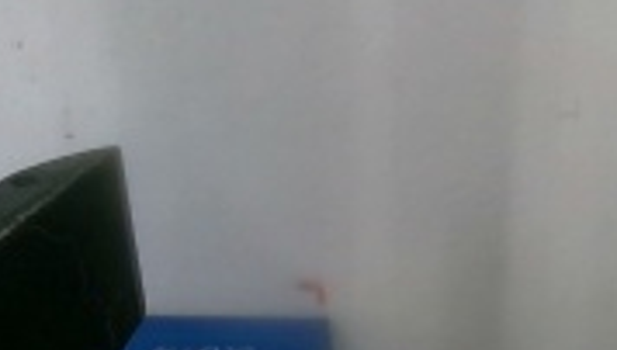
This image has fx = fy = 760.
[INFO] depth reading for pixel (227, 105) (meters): 0.25
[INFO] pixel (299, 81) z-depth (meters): 0.24
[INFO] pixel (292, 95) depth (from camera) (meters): 0.24
